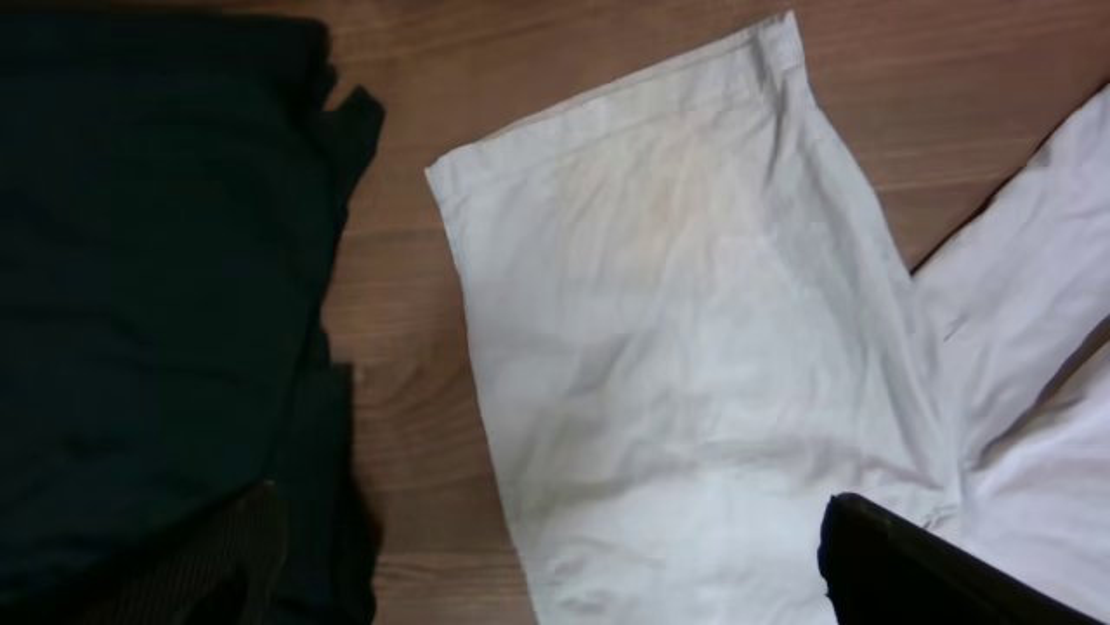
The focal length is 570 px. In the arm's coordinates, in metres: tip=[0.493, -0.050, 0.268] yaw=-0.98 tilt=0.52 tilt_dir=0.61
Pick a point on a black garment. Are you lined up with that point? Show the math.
Black garment: at (182, 165)
Where the gripper would land: (560, 394)
Offset right in the picture ~ -0.242 m
Offset up in the picture ~ 0.144 m
Picture right, in the arm's axes = (cos(yaw), sin(yaw)) = (cos(-0.98), sin(-0.98)) = (0.557, -0.830)
Picture up, in the arm's axes = (-sin(yaw), cos(yaw)) = (0.830, 0.557)
Move = offset right * picture right + offset up * picture up = -0.242 * (0.557, -0.830) + 0.144 * (0.830, 0.557) = (-0.015, 0.281) m
Goal = tip + move = (0.493, -0.050) + (-0.015, 0.281) = (0.478, 0.231) m
Distance to move = sqrt((-0.015)**2 + 0.281**2) = 0.281 m
Lined up (within 0.02 m)? 0.281 >= 0.02, so no
